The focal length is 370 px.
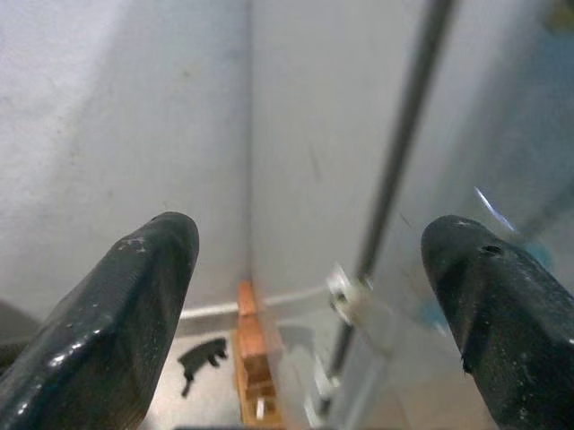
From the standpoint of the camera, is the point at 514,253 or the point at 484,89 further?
the point at 484,89

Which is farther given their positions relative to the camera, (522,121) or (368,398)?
(368,398)

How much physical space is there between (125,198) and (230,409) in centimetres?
50.5

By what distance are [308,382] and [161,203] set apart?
1.410 feet

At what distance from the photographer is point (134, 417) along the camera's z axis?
68mm

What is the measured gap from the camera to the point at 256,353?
710 mm

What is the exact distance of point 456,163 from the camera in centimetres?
14.1

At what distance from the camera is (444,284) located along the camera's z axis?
0.088 meters

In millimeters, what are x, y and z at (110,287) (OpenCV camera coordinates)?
(-30, 12, 62)

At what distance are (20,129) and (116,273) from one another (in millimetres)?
616

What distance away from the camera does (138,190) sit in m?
0.646

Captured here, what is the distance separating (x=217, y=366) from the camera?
86.0 cm

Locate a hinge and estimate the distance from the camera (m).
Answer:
(349, 296), 0.242 m

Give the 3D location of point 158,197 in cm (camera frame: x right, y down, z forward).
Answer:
(-23.9, -3.0, 66.5)

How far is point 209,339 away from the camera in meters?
0.905

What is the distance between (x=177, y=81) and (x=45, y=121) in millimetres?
203

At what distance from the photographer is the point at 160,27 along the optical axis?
0.500m
